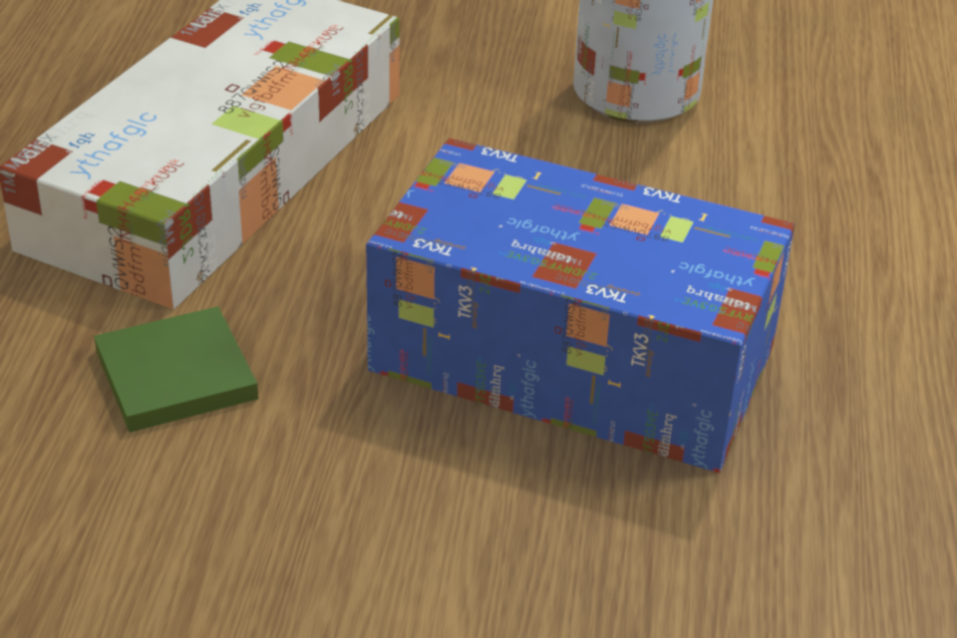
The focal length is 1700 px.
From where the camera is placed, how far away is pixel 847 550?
659 millimetres

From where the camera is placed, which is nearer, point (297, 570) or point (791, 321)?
point (297, 570)

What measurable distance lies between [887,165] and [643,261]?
240 millimetres

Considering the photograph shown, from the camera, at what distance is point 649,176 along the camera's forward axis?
33.67 inches

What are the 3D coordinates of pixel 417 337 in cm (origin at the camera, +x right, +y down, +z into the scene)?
(-2.6, 0.8, 70.9)

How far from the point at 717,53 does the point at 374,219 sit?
24.9 centimetres

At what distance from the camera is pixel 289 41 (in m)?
0.854

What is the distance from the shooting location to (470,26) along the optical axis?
3.177 ft

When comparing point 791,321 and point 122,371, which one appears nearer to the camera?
point 122,371

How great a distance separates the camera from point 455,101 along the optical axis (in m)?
0.905

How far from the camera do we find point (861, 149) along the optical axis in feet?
2.891

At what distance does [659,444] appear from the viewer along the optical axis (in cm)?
69.2

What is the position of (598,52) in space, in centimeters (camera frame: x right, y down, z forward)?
(6.2, -13.7, 87.2)

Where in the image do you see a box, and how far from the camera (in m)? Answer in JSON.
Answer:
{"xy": [199, 143], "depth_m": 0.780}

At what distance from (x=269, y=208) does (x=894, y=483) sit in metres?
0.320

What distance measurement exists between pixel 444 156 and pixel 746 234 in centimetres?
13.6

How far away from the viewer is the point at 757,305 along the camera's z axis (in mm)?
665

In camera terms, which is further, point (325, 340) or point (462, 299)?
point (325, 340)
